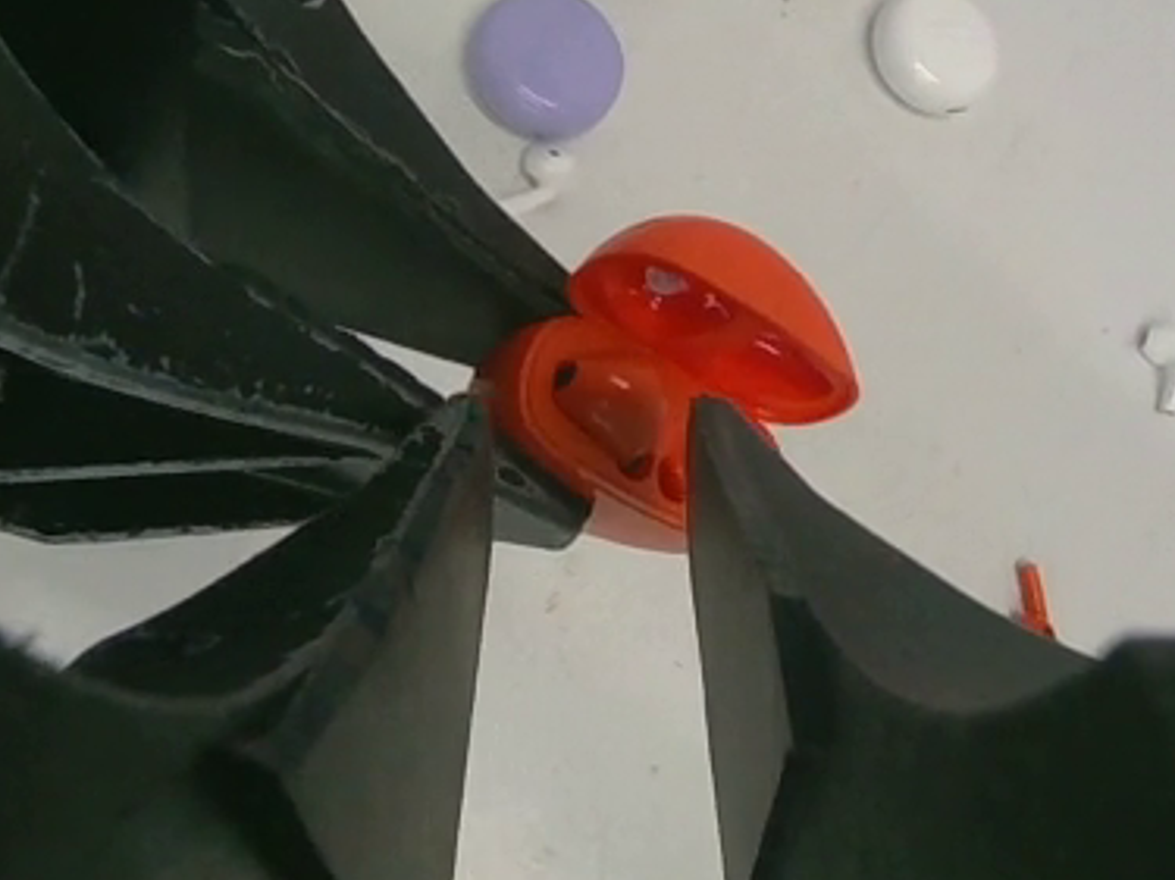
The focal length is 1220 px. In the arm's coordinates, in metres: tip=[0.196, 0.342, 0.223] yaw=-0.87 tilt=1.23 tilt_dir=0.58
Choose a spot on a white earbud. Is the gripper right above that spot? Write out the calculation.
White earbud: pixel (549, 164)
Spot straight below the gripper: (553, 447)
Offset right in the image: about 0.050 m
Offset up in the image: about 0.125 m
Image right, in the arm's axes = (cos(yaw), sin(yaw)) = (cos(-0.87), sin(-0.87)) = (0.645, -0.764)
Image up, in the arm's axes = (-sin(yaw), cos(yaw)) = (0.764, 0.645)
Move = offset right * image right + offset up * image up = 0.050 * (0.645, -0.764) + 0.125 * (0.764, 0.645) = (0.128, 0.042) m
New position = tip + move = (0.196, 0.342) + (0.128, 0.042) = (0.324, 0.384) m
Distance to move = sqrt(0.128^2 + 0.042^2) = 0.135 m
Lined up (within 0.02 m)? 0.135 >= 0.02, so no
